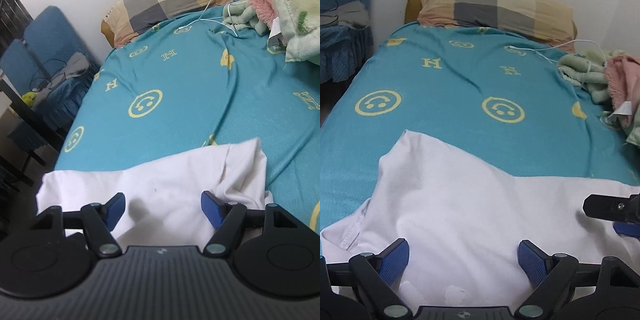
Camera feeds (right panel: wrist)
depth reading for the bed near (449, 97) ... 380 mm
the checked pillow near (492, 7) → the spot at (372, 156) length ... 853 mm
camera depth of the checked pillow near (492, 7) ... 800 mm
closer: the spot at (412, 188) or the spot at (372, 156) ... the spot at (412, 188)
camera depth of the spot at (486, 173) ... 201 mm
spatial distance the bed near (449, 97) to the spot at (342, 61) ... 669 mm
measured depth of the spot at (600, 39) ... 1175 mm
